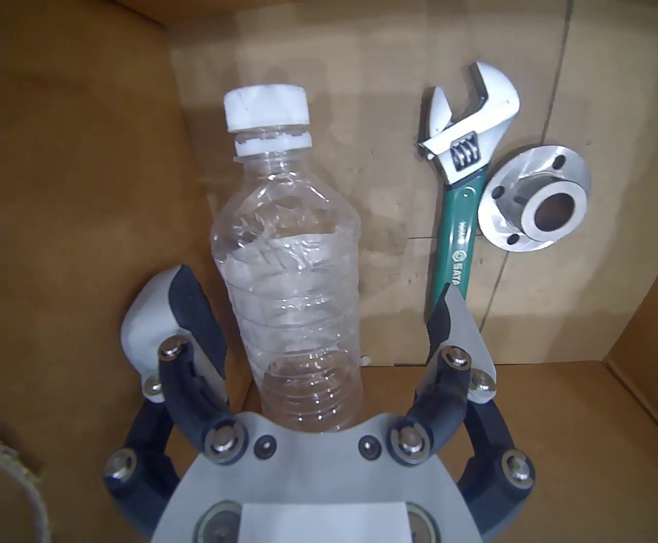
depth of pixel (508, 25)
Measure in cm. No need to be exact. 12
